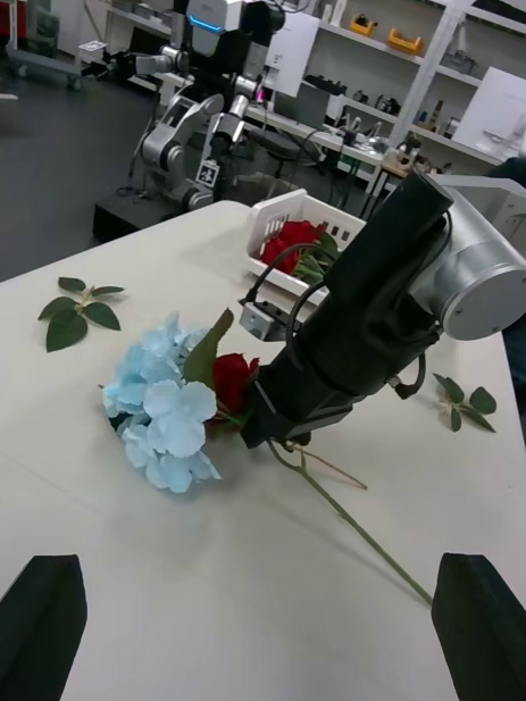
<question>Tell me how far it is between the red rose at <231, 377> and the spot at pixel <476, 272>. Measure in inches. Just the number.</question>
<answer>9.7</answer>
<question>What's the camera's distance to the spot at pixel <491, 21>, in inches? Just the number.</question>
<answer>173.0</answer>
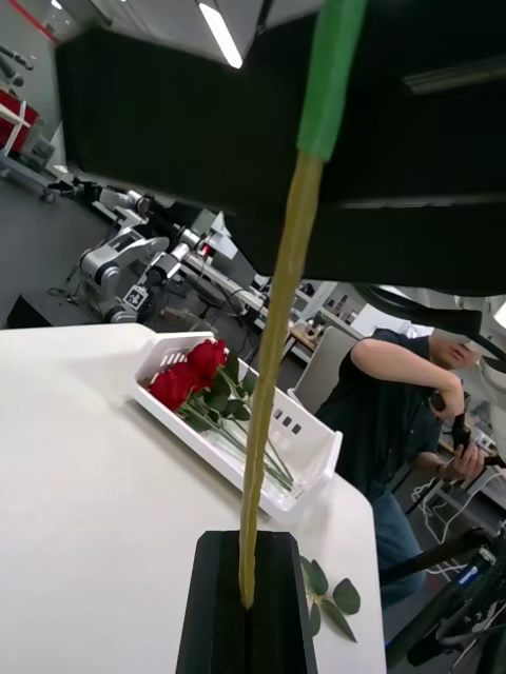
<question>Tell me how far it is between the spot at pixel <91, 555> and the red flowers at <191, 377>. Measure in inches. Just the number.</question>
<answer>14.9</answer>
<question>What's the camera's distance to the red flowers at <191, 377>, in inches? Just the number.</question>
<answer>29.5</answer>
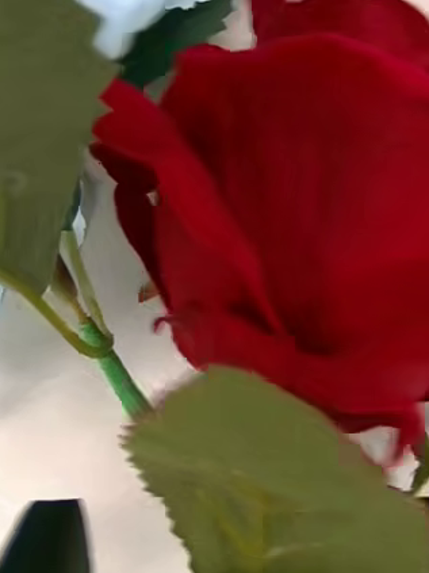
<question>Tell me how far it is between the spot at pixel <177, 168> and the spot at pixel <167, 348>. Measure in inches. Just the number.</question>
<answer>2.5</answer>
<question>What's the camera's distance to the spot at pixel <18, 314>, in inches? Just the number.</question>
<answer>5.8</answer>
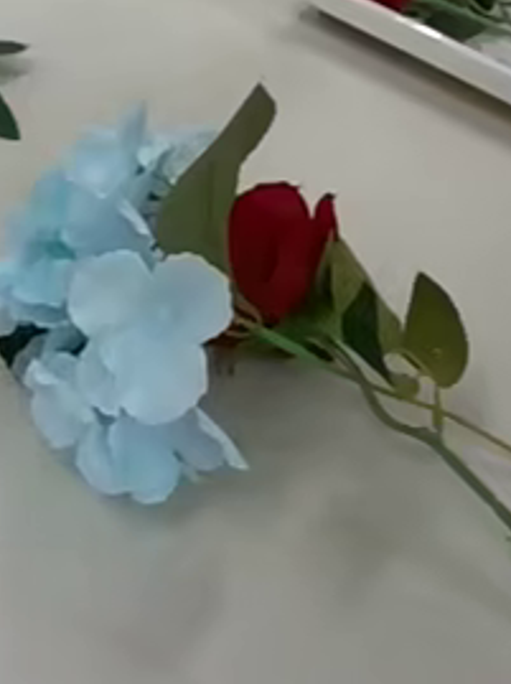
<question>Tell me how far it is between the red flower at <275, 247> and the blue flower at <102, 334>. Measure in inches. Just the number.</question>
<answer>4.5</answer>
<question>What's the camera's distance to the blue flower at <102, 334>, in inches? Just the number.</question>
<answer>15.0</answer>
